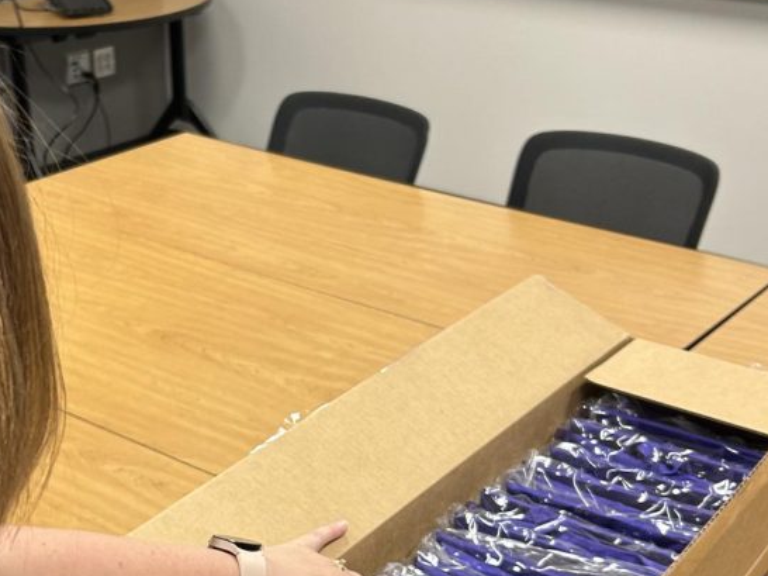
* **measured depth of the black office chair at (616,185):** 3.3 m
